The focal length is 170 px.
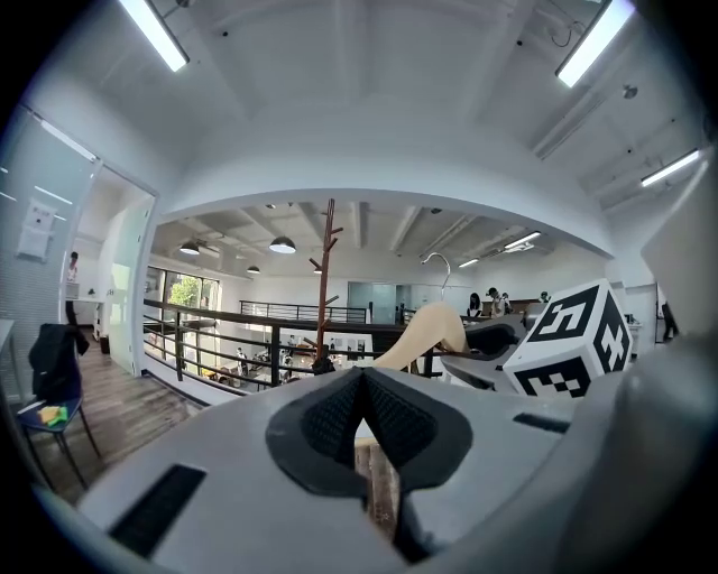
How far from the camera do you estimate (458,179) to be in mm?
1424

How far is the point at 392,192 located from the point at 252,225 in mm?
5073

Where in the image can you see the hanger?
(426, 335)

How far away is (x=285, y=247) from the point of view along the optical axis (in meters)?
3.116

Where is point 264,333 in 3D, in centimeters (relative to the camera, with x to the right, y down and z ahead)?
(-371.9, 191.2, 591.5)

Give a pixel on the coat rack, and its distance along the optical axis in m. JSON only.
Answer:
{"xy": [323, 283], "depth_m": 0.867}

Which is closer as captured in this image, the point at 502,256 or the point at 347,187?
the point at 347,187

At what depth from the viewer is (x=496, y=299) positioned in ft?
11.013

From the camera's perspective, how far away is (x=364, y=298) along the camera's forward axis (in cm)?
680.4

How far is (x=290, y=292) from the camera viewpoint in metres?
6.468

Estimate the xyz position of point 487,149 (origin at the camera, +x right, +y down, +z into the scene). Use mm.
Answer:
(1542, -1640, 1438)

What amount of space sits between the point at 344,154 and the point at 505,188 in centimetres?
181.0

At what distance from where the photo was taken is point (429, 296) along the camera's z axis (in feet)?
22.267

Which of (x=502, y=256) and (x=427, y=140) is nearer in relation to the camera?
(x=427, y=140)

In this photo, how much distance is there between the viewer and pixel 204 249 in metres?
4.016

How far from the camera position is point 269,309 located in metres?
6.472

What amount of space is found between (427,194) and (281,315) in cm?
672.5

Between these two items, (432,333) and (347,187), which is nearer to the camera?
(432,333)

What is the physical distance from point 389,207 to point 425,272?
135.08 inches
